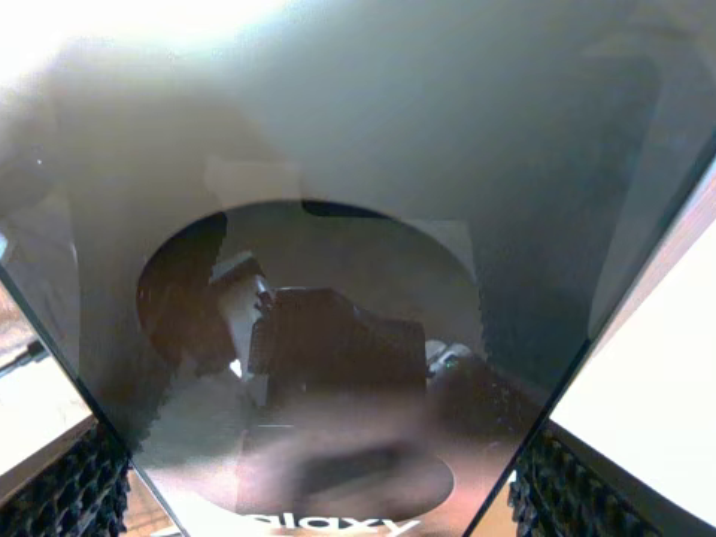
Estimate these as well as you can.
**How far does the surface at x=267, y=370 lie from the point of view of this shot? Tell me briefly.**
Looks like 3.2 inches.

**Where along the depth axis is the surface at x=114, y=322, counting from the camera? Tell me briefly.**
Around 2.9 inches.

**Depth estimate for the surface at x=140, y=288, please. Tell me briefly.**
Looks like 2.8 inches.

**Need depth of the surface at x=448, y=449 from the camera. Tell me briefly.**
Somewhere near 3.8 inches.

